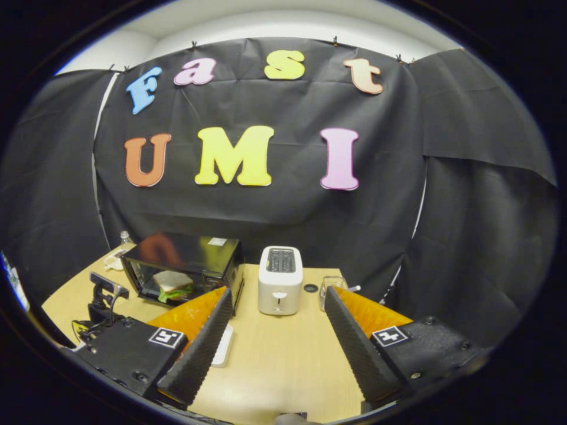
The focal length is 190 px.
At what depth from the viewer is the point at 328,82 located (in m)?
0.675

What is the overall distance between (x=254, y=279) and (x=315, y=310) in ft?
0.883

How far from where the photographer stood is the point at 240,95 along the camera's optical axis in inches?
27.81

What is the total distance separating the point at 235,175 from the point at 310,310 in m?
0.667

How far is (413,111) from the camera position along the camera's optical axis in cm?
66.7

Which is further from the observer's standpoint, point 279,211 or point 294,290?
point 279,211

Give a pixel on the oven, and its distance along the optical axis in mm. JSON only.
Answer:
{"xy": [183, 271], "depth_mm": 397}

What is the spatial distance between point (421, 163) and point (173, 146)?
1.203 meters

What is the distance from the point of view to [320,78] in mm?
674

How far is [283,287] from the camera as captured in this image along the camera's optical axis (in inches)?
17.61

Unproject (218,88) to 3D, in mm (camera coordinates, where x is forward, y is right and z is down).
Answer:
(691, -299, -684)

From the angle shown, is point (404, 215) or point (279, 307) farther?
point (404, 215)

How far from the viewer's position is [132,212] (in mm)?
812

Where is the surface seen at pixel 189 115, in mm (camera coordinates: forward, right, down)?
(723, -438, -536)

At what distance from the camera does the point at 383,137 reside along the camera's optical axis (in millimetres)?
722

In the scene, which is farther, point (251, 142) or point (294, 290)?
point (251, 142)

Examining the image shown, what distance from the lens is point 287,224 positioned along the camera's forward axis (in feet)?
2.715

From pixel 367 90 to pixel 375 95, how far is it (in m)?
0.049

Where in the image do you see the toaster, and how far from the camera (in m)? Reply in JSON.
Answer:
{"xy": [279, 288], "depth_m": 0.449}
